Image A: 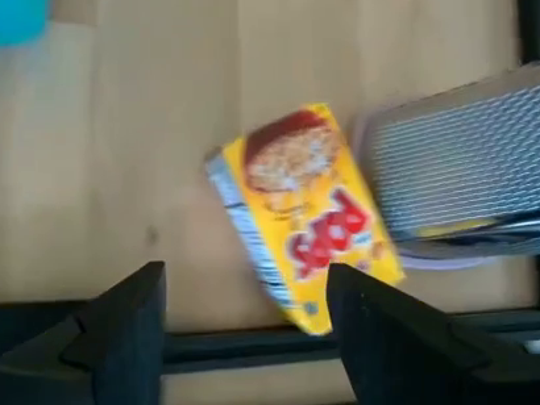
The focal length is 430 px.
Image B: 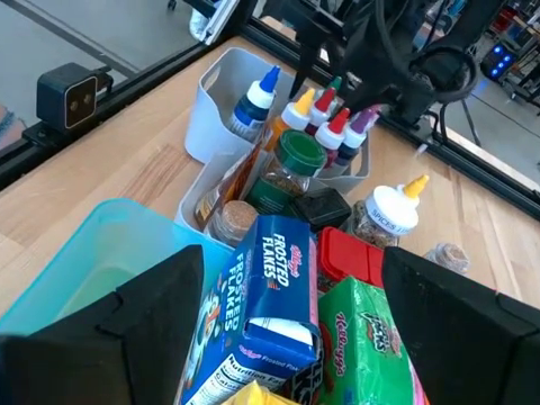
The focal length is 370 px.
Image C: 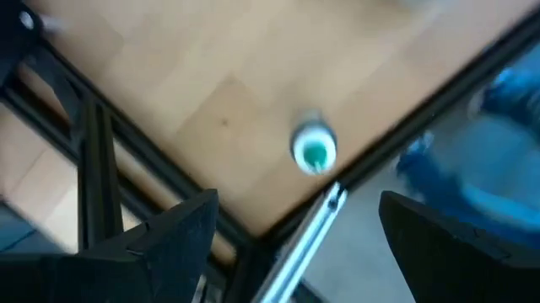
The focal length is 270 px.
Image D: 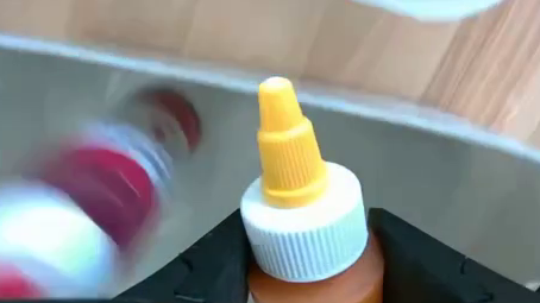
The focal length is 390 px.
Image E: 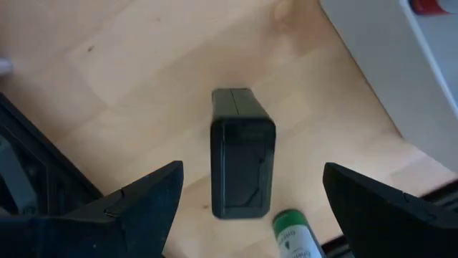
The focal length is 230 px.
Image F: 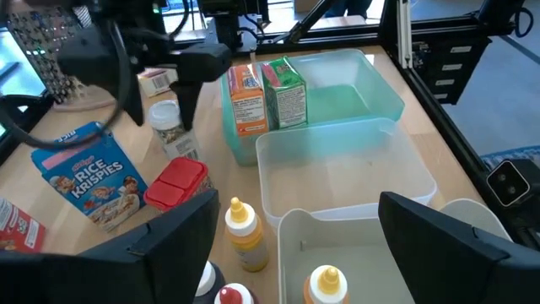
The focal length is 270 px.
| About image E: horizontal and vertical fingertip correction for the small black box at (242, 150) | left: 0.5 cm and up: 1.0 cm |
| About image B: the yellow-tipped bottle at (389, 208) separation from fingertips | 21.1 cm |
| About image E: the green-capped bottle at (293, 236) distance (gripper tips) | 13.0 cm |
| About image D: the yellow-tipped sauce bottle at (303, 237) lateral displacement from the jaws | left: 0.4 cm |
